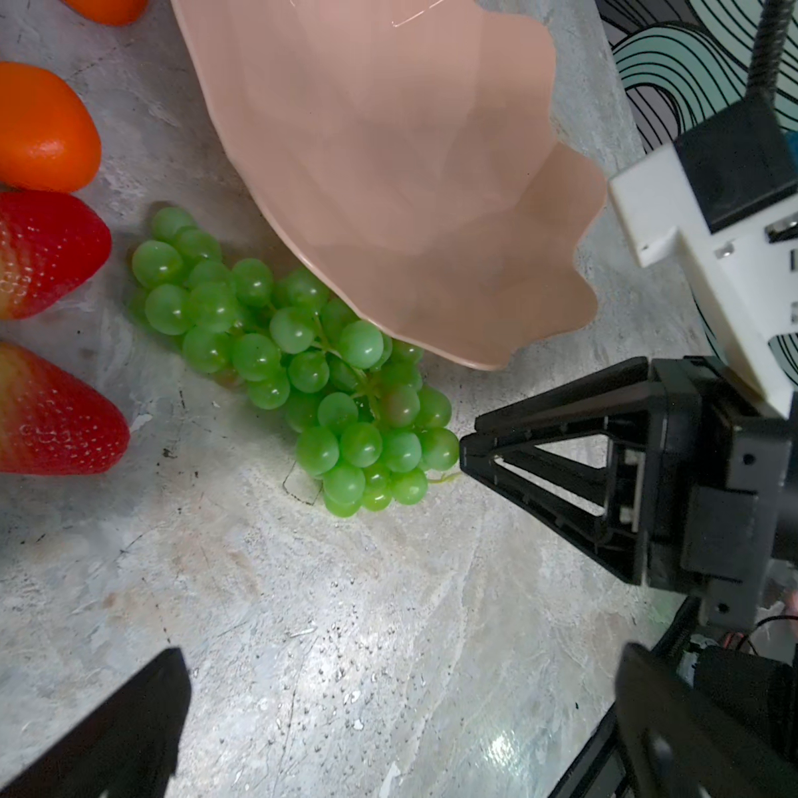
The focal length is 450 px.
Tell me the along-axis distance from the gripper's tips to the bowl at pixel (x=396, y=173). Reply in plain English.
Looks like 9.8 in.
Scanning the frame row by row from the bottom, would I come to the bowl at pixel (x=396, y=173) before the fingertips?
No.
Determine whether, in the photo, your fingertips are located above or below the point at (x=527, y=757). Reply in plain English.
In the photo, the fingertips are above the point at (x=527, y=757).
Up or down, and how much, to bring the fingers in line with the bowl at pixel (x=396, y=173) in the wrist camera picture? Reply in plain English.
Around 3.3 in up, I think.
